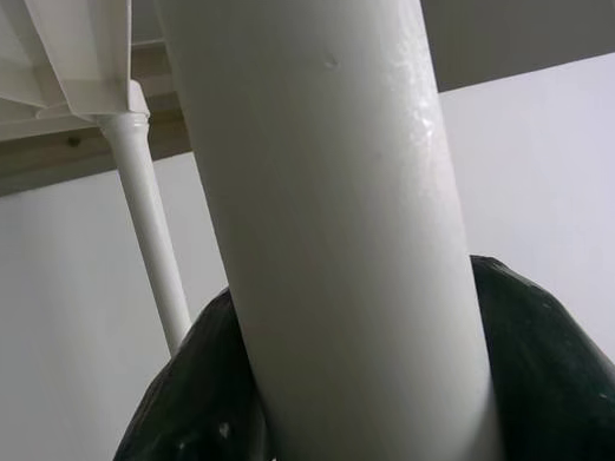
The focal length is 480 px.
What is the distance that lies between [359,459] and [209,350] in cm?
2.6

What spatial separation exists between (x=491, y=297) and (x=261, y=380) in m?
0.036

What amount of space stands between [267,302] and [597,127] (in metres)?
0.881

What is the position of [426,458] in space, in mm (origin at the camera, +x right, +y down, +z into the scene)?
(15, 29, 59)

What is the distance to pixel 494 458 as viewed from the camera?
0.062 metres

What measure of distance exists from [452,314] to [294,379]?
0.073 feet

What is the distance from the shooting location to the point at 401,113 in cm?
5.8

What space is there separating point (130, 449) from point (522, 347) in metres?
0.053

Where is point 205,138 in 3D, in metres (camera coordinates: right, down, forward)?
(-0.013, -0.012, 0.062)

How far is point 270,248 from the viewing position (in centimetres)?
6.1

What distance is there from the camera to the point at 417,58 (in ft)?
0.198

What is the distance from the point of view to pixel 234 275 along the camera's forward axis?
0.066 meters

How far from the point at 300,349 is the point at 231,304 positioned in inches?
0.74

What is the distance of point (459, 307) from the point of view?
6.1 centimetres

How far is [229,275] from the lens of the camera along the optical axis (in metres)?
0.067

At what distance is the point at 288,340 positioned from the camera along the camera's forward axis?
0.203ft

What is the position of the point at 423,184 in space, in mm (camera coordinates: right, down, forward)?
(15, -6, 60)

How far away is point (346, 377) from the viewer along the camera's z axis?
5.8 cm
